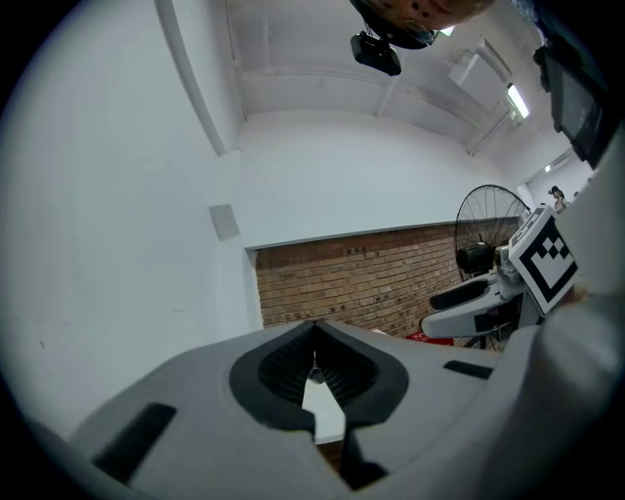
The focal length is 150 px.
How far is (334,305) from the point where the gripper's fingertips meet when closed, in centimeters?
100.9

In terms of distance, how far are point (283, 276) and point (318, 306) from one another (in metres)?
0.337

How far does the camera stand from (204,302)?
2.019ft

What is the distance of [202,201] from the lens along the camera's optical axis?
71.7cm

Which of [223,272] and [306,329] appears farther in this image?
[223,272]

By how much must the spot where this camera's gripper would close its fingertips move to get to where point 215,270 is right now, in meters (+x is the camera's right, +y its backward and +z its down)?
(-0.596, -0.677, 0.071)

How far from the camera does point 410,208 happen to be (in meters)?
1.163

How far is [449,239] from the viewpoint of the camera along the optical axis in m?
1.300

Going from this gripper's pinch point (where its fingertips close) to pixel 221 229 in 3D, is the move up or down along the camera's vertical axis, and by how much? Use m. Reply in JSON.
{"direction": "up", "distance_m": 0.185}

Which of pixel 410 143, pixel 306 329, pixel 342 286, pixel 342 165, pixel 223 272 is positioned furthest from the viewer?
pixel 410 143

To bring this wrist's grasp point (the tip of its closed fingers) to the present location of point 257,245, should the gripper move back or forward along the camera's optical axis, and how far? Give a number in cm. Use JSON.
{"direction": "forward", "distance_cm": 84.6}

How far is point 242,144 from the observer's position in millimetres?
1191

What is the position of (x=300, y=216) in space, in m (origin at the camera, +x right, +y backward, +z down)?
(-0.092, -1.036, -0.238)

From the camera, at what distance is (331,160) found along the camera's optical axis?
1.209 metres

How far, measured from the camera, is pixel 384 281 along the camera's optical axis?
3.662 feet

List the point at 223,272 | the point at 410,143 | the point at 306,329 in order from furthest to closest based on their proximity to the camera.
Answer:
the point at 410,143 > the point at 223,272 > the point at 306,329

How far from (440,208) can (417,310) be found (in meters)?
1.059

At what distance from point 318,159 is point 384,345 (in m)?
1.418

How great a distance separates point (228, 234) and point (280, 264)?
42.9 centimetres

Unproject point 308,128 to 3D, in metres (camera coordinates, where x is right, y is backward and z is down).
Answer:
(-0.054, -1.321, -1.305)

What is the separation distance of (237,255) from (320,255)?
0.598 m

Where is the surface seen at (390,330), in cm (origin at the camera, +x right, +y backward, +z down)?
(61.5, -101.1, 65.1)

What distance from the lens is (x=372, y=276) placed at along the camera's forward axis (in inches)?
44.09

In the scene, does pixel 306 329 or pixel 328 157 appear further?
pixel 328 157

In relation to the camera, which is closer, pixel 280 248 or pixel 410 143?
pixel 280 248

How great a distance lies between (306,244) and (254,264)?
425 millimetres

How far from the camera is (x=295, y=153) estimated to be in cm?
119.6
